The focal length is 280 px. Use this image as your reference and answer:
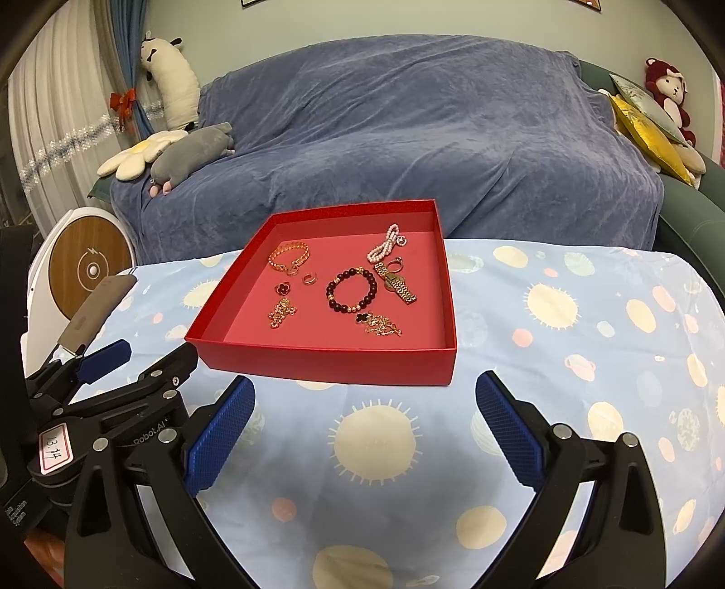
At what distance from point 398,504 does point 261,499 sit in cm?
10.1

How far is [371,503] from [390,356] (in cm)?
10.8

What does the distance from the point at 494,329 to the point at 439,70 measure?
1.138m

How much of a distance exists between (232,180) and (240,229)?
0.172 m

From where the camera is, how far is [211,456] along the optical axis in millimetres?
66

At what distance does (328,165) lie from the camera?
73.8 cm

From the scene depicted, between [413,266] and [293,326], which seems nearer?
[293,326]

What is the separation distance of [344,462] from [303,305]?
17.9 cm

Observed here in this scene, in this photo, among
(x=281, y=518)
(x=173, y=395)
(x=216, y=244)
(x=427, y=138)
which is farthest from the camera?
(x=216, y=244)

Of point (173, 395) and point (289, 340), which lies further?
point (289, 340)

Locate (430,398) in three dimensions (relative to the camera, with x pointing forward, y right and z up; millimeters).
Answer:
(206, 54, -83)

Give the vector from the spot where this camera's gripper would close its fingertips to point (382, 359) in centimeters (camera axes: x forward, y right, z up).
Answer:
(6.5, 1.3, -1.0)

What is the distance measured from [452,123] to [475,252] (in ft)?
2.609

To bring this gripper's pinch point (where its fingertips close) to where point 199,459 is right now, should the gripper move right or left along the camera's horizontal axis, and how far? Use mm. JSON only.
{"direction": "left", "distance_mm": 47}

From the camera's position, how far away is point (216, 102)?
43.81 inches

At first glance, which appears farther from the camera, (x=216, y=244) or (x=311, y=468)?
(x=216, y=244)

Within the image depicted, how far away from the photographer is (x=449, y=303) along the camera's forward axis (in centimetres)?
21.4

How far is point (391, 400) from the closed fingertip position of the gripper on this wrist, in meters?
0.096

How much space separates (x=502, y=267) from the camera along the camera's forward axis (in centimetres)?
30.6

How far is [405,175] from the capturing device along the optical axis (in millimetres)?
696

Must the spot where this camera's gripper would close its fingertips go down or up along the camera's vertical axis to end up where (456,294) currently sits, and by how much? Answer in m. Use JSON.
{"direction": "up", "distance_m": 0.036}

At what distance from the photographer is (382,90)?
896mm

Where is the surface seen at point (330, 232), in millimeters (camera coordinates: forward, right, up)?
(401, -47, 90)

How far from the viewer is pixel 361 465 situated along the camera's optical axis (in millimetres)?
174

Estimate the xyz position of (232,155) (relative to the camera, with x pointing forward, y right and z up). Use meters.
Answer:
(1.027, -0.574, 0.610)

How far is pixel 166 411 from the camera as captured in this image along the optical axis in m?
0.088

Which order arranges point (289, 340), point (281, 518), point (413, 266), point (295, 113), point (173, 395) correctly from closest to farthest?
point (173, 395) < point (281, 518) < point (289, 340) < point (413, 266) < point (295, 113)
